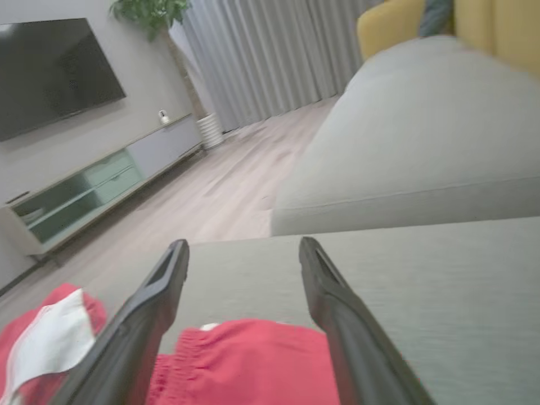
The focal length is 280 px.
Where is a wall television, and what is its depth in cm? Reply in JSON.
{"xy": [26, 72], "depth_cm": 197.3}
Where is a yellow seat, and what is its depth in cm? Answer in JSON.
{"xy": [527, 34], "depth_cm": 70.3}
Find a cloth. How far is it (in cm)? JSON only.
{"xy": [246, 359], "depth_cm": 16.7}
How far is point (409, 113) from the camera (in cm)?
60.7
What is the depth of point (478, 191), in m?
0.375
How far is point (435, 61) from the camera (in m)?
0.974
